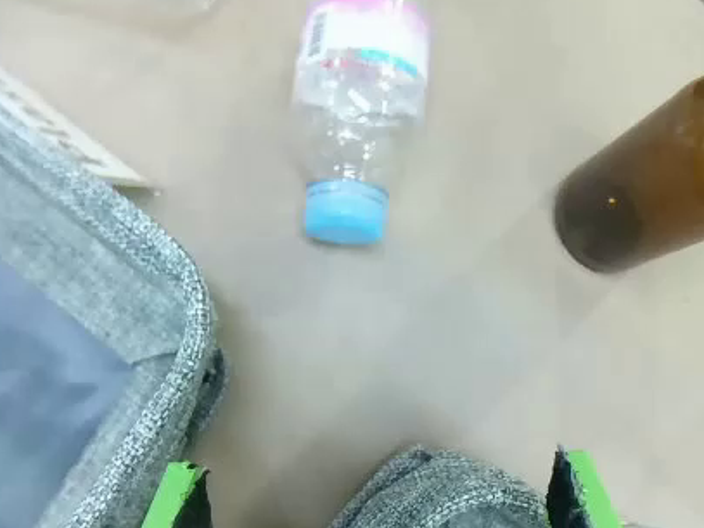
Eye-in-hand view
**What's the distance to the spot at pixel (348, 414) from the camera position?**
around 25.9 cm

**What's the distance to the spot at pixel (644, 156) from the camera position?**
around 21.5 cm

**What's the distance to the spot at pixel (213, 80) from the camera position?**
around 27.9 cm

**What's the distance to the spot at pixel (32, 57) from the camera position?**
around 27.1 cm

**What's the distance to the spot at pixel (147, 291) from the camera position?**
around 24.2 cm

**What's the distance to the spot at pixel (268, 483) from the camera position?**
around 24.9 cm

